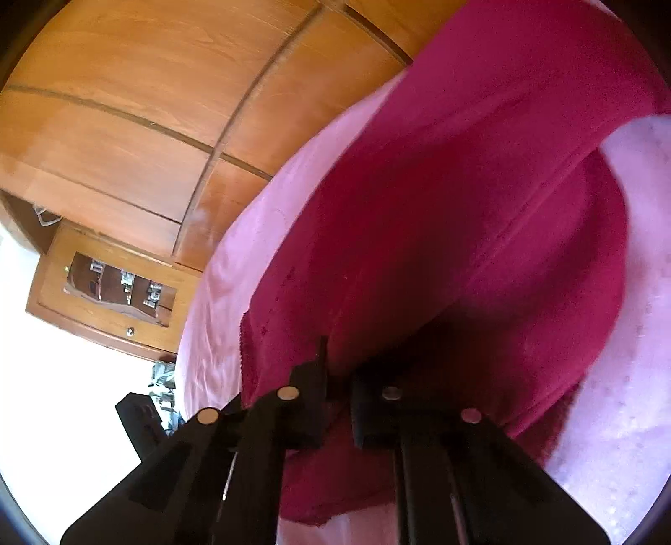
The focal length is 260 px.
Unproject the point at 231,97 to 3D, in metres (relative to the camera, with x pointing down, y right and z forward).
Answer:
(-0.332, -0.188, 0.351)

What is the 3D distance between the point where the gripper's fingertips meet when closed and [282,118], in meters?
0.45

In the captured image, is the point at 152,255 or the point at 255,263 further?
the point at 152,255

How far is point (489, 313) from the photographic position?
0.09 m

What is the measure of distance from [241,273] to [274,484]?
1.428 feet

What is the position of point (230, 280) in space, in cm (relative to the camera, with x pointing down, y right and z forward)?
(-0.2, -21.5, 49.6)

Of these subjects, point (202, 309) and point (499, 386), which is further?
point (202, 309)

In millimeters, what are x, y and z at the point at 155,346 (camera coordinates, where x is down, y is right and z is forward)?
(539, -1490, 1713)

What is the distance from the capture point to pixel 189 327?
702 millimetres

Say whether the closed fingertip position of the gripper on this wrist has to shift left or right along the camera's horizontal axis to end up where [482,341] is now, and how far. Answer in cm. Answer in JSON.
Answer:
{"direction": "right", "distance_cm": 5.7}

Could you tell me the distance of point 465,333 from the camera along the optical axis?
0.09m

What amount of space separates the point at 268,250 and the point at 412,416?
13.05 inches

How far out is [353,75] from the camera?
311mm

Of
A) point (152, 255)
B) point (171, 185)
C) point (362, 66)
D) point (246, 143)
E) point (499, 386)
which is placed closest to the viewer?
point (499, 386)

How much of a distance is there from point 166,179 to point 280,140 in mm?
364

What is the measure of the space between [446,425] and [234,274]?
486mm

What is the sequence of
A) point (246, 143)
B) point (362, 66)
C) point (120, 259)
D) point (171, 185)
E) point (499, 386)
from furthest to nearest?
point (120, 259) > point (171, 185) > point (246, 143) > point (362, 66) > point (499, 386)

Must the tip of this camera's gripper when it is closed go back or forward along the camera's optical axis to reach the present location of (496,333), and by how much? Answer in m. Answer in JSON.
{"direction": "back", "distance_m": 0.042}

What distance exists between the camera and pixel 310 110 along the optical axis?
38.6cm

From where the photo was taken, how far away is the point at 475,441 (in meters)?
0.06

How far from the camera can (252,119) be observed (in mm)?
404

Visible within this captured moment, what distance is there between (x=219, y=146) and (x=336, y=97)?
0.28 metres

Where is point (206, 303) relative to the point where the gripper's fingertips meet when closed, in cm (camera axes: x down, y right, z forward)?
(2.1, -33.6, 47.9)

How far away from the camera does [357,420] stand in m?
0.07

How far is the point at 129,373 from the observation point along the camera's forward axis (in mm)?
1484

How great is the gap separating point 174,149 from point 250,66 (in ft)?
0.96

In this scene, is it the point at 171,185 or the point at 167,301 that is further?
the point at 167,301
